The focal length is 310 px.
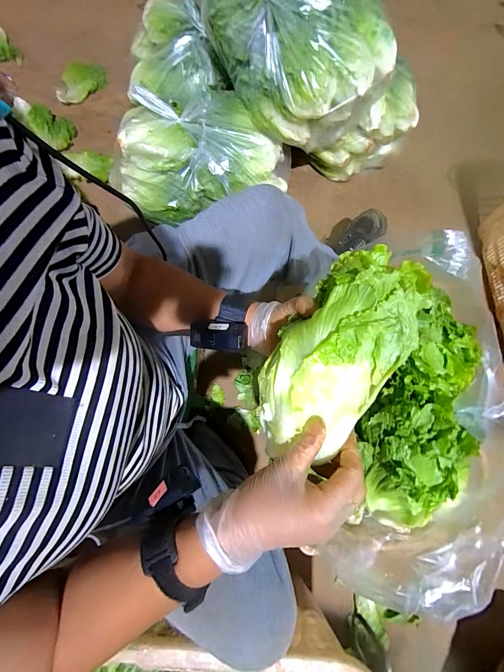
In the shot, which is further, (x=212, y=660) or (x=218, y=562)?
(x=212, y=660)

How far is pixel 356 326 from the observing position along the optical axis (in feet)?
0.85

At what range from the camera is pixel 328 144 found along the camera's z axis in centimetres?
84.1

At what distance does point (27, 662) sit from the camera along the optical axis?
0.790ft

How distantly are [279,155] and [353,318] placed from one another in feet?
2.13

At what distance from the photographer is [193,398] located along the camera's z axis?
27.15 inches

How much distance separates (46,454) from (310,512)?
0.655ft

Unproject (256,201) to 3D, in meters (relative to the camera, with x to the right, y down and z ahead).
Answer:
(0.007, -0.201, 0.458)

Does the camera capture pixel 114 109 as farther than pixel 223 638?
Yes

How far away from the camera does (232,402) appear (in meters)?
0.80

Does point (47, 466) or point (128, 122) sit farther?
point (128, 122)

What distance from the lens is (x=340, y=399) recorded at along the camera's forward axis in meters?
0.27

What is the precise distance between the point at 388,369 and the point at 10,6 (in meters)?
1.98

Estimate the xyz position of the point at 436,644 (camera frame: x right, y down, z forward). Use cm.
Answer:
(40.5, 67.9, 67.7)

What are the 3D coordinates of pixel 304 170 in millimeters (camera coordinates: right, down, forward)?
(173, -541, 1005)

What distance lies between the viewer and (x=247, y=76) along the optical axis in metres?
0.71

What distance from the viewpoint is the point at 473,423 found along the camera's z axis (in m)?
0.45

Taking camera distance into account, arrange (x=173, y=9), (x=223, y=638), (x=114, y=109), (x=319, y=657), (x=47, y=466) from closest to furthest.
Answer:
(x=47, y=466), (x=223, y=638), (x=319, y=657), (x=173, y=9), (x=114, y=109)

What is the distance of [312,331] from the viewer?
0.28 m

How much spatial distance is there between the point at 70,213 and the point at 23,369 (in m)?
0.12

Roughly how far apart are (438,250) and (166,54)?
0.91 meters

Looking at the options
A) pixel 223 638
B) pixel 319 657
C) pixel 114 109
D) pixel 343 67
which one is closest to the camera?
pixel 223 638

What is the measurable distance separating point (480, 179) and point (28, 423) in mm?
1292
